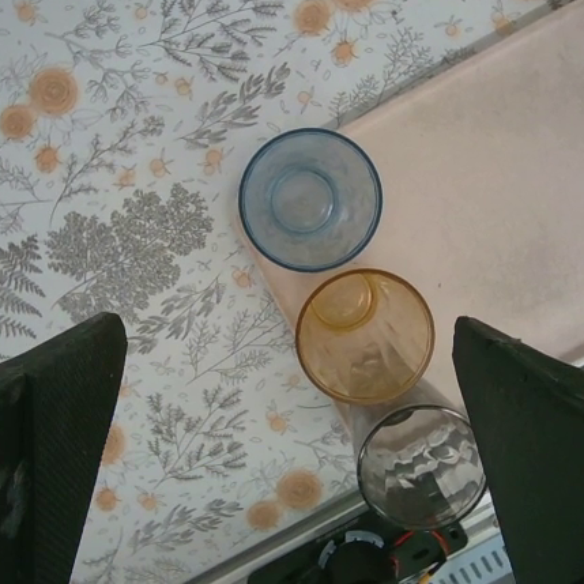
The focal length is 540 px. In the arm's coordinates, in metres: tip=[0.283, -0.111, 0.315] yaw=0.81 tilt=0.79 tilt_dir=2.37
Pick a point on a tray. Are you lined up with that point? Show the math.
Tray: at (531, 189)
Spot straight below the gripper: (288, 268)
Offset right in the picture ≈ 0.204 m
Offset up in the picture ≈ 0.052 m
Picture right, in the arm's axes = (cos(yaw), sin(yaw)) = (cos(0.81), sin(0.81)) = (0.689, 0.724)
Picture up, in the arm's axes = (-sin(yaw), cos(yaw)) = (-0.724, 0.689)
Move = offset right × picture right + offset up × picture up = 0.204 × (0.689, 0.724) + 0.052 × (-0.724, 0.689) = (0.103, 0.184) m
Goal = tip + move = (0.283, -0.111) + (0.103, 0.184) = (0.386, 0.073) m
Distance to move = √(0.103² + 0.184²) = 0.211 m
Lined up (within 0.02 m)? 0.211 ≥ 0.02, so no
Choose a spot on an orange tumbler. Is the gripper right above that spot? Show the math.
Orange tumbler: at (365, 335)
Spot straight below the gripper: (288, 268)
Offset right in the picture ≈ 0.055 m
Offset up in the picture ≈ -0.056 m
Picture right, in the arm's axes = (cos(yaw), sin(yaw)) = (cos(0.81), sin(0.81)) = (0.689, 0.724)
Picture up, in the arm's axes = (-sin(yaw), cos(yaw)) = (-0.724, 0.689)
Move = offset right × picture right + offset up × picture up = 0.055 × (0.689, 0.724) + (-0.056) × (-0.724, 0.689) = (0.078, 0.001) m
Goal = tip + move = (0.283, -0.111) + (0.078, 0.001) = (0.361, -0.110) m
Distance to move = √(0.078² + 0.001²) = 0.078 m
Lined up (within 0.02 m)? 0.078 ≥ 0.02, so no
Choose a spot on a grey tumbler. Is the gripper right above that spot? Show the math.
Grey tumbler: at (419, 464)
Spot straight below the gripper: (288, 268)
Offset right in the picture ≈ 0.082 m
Offset up in the picture ≈ -0.127 m
Picture right, in the arm's axes = (cos(yaw), sin(yaw)) = (cos(0.81), sin(0.81)) = (0.689, 0.724)
Picture up, in the arm's axes = (-sin(yaw), cos(yaw)) = (-0.724, 0.689)
Move = offset right × picture right + offset up × picture up = 0.082 × (0.689, 0.724) + (-0.127) × (-0.724, 0.689) = (0.148, -0.028) m
Goal = tip + move = (0.283, -0.111) + (0.148, -0.028) = (0.431, -0.139) m
Distance to move = √(0.148² + (-0.028)²) = 0.151 m
Lined up (within 0.02 m)? 0.151 ≥ 0.02, so no
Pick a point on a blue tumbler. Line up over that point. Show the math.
Blue tumbler: at (311, 199)
Spot straight below the gripper: (288, 268)
Offset right in the picture ≈ 0.017 m
Offset up in the picture ≈ 0.043 m
Picture right, in the arm's axes = (cos(yaw), sin(yaw)) = (cos(0.81), sin(0.81)) = (0.689, 0.724)
Picture up, in the arm's axes = (-sin(yaw), cos(yaw)) = (-0.724, 0.689)
Move = offset right × picture right + offset up × picture up = 0.017 × (0.689, 0.724) + 0.043 × (-0.724, 0.689) = (-0.019, 0.042) m
Goal = tip + move = (0.283, -0.111) + (-0.019, 0.042) = (0.264, -0.069) m
Distance to move = √((-0.019)² + 0.042²) = 0.046 m
Already lined up (within 0.02 m)? 0.046 ≥ 0.02, so no
